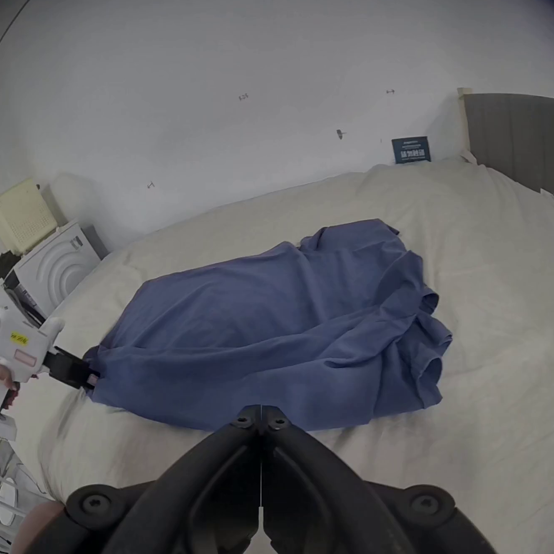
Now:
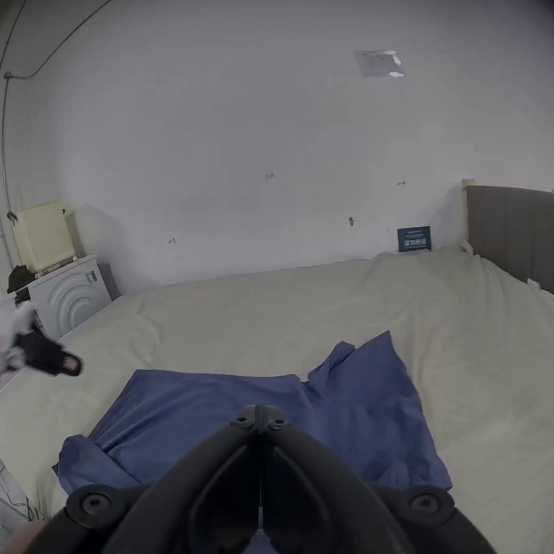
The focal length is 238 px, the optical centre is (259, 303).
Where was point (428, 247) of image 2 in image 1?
[428, 159]
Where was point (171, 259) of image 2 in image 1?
[153, 205]
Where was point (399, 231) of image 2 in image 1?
[394, 142]
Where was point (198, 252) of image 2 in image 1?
[180, 191]
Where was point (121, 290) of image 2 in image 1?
[108, 248]
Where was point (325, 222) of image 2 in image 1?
[311, 138]
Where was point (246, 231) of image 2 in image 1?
[226, 159]
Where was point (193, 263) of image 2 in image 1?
[177, 203]
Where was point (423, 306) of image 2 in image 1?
[429, 209]
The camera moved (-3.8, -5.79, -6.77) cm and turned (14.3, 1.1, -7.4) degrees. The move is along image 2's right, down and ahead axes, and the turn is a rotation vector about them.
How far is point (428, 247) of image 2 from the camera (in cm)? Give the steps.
Same point in image 1: (428, 159)
Lens distortion: too large to triangulate
Depth ≈ 96.3 cm
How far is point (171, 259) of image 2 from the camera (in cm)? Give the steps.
Same point in image 1: (153, 205)
Lens distortion: too large to triangulate
Depth ≈ 136.5 cm
